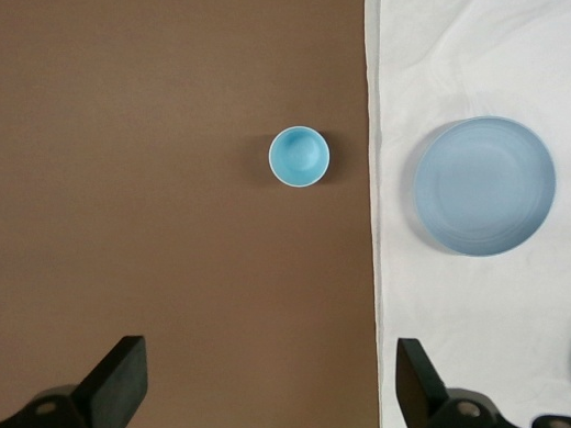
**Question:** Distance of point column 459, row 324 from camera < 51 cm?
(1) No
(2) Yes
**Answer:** (1) No

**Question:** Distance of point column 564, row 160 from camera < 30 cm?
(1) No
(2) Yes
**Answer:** (1) No

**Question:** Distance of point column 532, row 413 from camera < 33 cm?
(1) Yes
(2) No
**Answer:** (2) No

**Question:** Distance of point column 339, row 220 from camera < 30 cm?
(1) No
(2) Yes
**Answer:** (1) No

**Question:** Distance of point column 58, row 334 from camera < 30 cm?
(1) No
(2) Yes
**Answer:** (1) No

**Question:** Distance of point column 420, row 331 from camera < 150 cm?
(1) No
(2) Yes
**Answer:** (2) Yes

